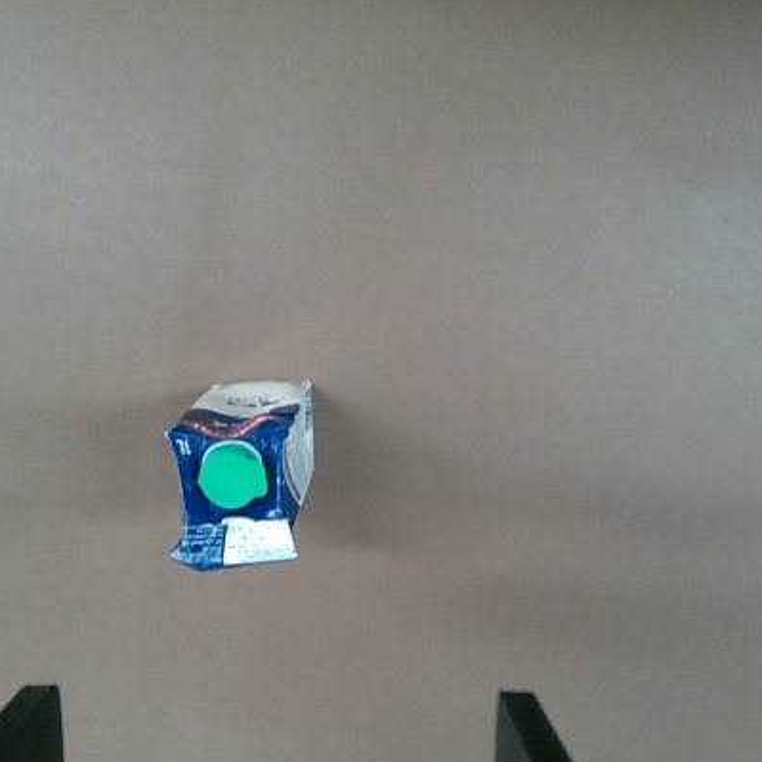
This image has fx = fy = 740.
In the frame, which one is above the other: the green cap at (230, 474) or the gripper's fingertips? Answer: the green cap at (230, 474)
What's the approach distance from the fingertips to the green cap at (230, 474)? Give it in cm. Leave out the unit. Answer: 21.0
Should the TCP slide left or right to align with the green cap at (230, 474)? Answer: left
